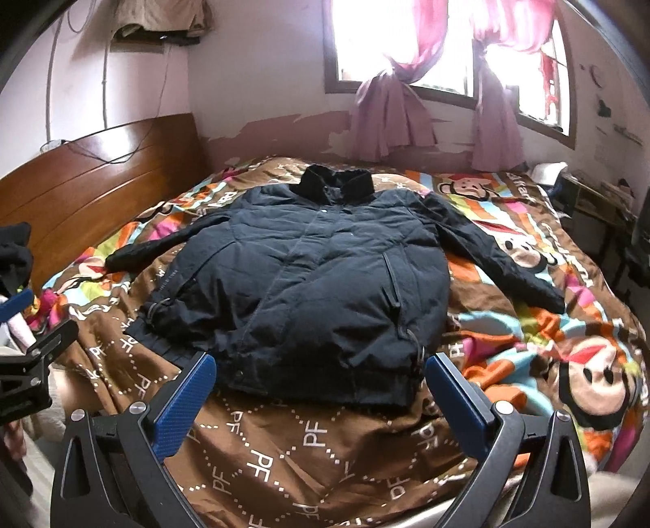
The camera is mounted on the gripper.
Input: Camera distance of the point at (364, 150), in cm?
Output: 123.2
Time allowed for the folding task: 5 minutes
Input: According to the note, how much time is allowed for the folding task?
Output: The folding task is allowed 5 minutes.
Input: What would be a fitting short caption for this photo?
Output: Dark jacket spread on a bed
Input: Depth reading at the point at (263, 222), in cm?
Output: 58.7
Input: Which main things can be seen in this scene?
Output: In view are a dark jacket, a bed with a colourful patterned cover, a wooden headboard, pink curtains, a window and black gripper jaws with blue pads.
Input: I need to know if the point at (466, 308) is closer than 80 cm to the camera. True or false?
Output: true
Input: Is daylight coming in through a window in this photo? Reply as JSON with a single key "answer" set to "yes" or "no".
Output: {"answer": "yes"}
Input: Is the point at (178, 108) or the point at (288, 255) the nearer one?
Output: point at (288, 255)
